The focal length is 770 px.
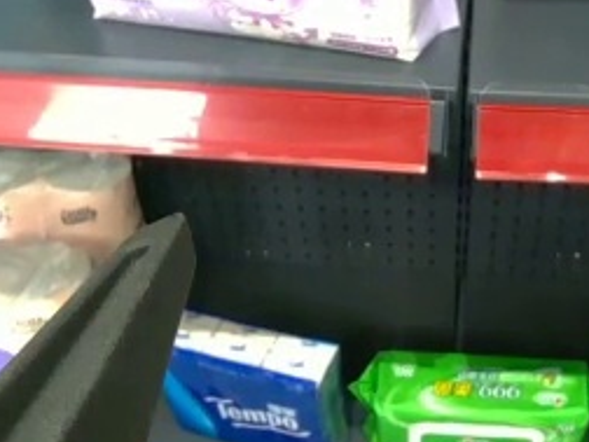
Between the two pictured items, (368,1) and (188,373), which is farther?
(188,373)

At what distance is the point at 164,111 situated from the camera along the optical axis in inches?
16.76

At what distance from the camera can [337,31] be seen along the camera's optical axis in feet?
1.39

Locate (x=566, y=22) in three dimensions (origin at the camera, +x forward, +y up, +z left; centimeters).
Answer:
(45.3, 12.0, -16.4)

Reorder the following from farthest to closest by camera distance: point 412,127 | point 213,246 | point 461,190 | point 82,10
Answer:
1. point 213,246
2. point 461,190
3. point 82,10
4. point 412,127

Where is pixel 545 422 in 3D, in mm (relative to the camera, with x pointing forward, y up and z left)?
(591, -162, -201)

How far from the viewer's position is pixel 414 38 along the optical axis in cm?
42.5

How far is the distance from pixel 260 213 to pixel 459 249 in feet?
0.68

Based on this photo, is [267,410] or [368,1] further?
[267,410]

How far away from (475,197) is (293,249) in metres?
0.20

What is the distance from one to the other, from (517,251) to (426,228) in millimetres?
98

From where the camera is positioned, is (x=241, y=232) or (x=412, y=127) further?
(x=241, y=232)

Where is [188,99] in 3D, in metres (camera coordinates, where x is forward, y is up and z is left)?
(0.421, 0.062, 0.053)

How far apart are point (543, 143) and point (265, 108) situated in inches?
5.74

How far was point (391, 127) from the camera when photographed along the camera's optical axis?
40.5 cm

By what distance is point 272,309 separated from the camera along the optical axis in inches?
32.72

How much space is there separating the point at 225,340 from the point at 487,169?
294mm

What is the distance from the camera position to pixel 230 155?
0.43 m

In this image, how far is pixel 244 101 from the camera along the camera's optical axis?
0.41 m

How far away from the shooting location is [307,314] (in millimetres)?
824

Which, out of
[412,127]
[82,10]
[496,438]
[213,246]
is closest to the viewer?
[412,127]

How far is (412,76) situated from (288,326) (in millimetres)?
462

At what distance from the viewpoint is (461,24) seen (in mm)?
463
